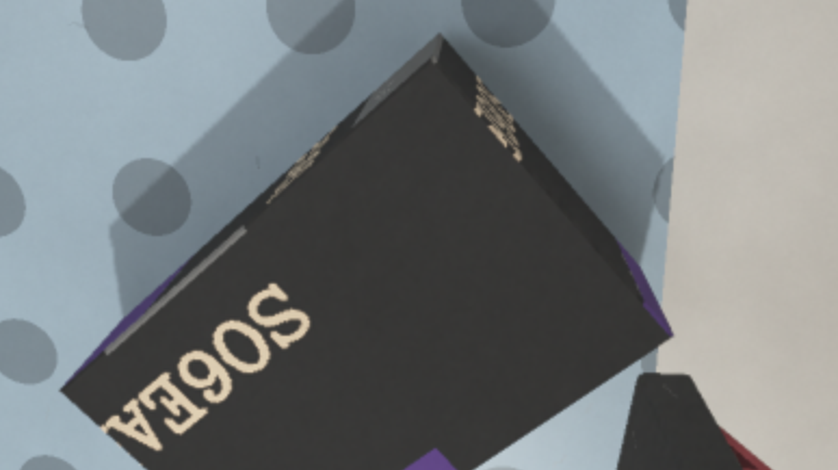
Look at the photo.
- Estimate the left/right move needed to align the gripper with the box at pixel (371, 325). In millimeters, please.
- Right 10mm.
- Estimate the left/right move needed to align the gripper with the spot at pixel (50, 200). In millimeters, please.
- Left 85mm.
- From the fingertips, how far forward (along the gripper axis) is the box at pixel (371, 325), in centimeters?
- 7.8cm.
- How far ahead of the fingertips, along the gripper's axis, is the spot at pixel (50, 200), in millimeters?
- 132mm.
